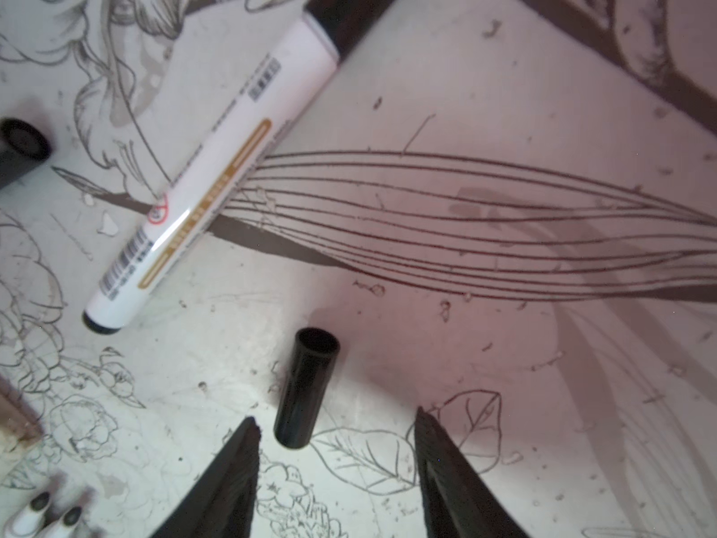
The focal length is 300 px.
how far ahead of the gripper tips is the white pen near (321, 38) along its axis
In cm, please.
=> 2.2 cm
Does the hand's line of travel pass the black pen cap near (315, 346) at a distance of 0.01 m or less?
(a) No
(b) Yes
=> (a) No
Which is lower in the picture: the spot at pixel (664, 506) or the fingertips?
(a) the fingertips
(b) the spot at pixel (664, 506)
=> (b) the spot at pixel (664, 506)
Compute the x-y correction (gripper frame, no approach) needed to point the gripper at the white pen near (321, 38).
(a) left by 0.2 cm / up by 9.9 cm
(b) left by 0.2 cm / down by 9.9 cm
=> (a) left by 0.2 cm / up by 9.9 cm
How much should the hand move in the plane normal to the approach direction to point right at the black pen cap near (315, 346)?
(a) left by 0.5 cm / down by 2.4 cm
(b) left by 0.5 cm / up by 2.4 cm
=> (b) left by 0.5 cm / up by 2.4 cm
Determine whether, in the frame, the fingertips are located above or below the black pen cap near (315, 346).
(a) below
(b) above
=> (a) below
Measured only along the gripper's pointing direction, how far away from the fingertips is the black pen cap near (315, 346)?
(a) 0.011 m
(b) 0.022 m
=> (a) 0.011 m
